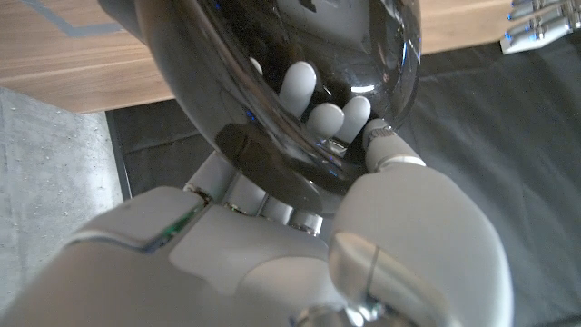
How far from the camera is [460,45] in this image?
652mm

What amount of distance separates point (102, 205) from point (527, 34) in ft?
3.143

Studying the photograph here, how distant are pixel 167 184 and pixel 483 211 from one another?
3.176 feet

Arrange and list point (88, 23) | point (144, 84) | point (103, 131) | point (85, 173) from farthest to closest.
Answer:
point (103, 131), point (85, 173), point (144, 84), point (88, 23)

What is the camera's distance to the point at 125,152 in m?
0.599

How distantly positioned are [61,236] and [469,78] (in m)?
1.198

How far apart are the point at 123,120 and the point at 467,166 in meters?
1.061

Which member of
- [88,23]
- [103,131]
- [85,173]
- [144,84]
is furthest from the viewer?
[103,131]

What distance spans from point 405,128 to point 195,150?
648mm

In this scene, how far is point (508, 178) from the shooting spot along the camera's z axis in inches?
25.09

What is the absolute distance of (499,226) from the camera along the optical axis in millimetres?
624

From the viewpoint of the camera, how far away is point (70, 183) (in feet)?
1.653

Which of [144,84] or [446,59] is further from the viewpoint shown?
[446,59]

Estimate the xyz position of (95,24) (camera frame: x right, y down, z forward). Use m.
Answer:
(-0.321, -0.218, 0.327)

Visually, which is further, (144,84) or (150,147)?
(150,147)

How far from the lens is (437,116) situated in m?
0.639

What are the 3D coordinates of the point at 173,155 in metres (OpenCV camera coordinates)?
(-0.360, -0.041, 0.604)

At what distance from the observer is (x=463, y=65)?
659 millimetres

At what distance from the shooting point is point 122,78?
1.499ft

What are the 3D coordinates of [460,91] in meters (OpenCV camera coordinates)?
(0.539, -0.237, 0.652)

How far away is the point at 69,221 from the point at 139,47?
421mm

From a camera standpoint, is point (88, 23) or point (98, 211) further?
point (98, 211)

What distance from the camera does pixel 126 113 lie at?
599mm
